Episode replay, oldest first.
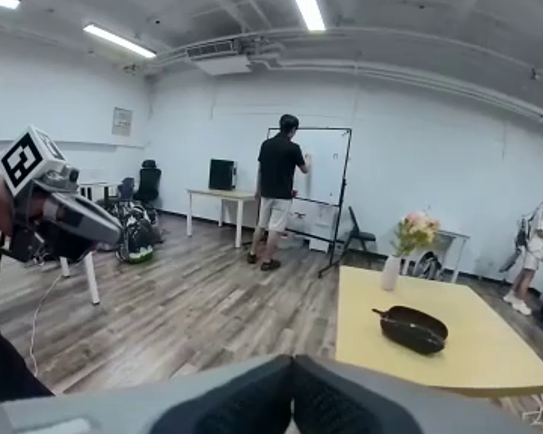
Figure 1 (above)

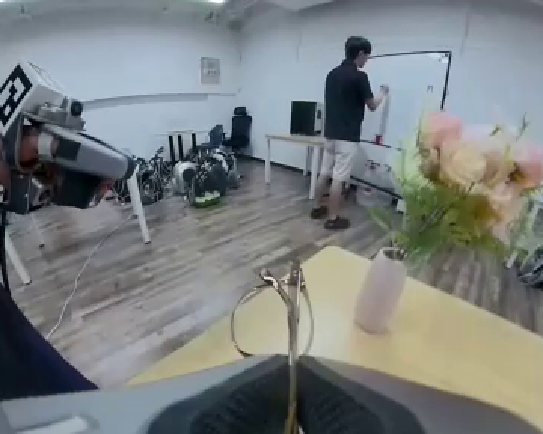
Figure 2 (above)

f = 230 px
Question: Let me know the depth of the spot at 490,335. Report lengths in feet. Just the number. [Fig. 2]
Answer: 0.8

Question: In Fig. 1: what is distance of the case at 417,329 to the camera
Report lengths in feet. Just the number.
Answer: 1.5

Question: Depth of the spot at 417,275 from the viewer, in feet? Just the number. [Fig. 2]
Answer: 5.2

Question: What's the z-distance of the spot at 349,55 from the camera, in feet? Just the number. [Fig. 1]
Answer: 10.4

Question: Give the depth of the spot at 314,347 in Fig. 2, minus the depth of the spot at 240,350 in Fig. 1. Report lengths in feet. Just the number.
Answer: -3.5

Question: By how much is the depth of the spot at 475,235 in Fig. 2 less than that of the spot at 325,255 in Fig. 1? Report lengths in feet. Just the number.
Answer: 10.6

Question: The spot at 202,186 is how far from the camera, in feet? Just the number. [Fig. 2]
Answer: 8.7

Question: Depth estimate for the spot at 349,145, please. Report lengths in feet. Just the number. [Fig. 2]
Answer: 6.0

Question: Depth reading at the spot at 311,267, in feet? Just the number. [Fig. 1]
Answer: 9.4

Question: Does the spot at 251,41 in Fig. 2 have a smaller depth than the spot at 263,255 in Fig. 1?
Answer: Nope.

